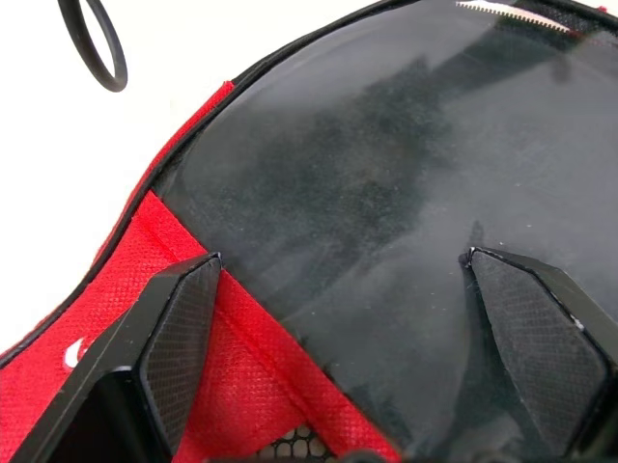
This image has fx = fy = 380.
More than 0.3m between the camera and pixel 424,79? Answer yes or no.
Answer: no
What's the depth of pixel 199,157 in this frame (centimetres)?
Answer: approximately 12.1cm
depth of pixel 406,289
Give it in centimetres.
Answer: approximately 10.2cm
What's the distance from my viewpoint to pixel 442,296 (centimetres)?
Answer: approximately 10.0cm
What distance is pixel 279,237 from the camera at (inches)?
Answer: approximately 4.4in
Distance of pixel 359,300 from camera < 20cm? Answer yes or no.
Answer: yes
